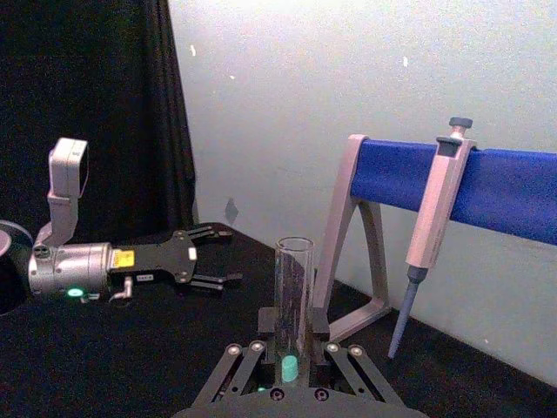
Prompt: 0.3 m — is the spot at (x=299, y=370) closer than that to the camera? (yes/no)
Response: yes

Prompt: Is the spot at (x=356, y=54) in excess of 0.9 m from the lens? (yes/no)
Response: no

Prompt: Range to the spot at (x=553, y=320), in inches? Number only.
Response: 14.8

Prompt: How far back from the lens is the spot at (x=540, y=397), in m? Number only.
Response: 0.368

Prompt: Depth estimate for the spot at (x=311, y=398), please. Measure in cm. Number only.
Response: 9.8

